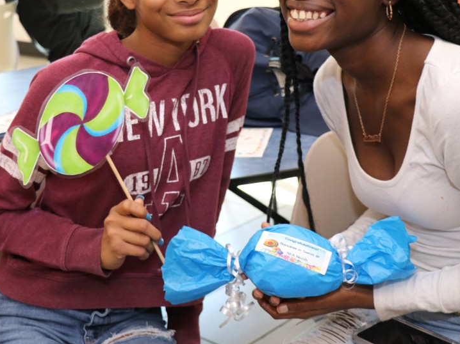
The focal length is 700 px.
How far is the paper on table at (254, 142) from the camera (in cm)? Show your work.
Opposite edges: (235, 156), (273, 129)
Real size ≈ 15.0 cm
Size in the image = √((273 - 235)² + (156 - 129)²) = 47 px
Depth = focal length × real size / size in the image = 700 × 15.0 / 47 = 223.4 cm
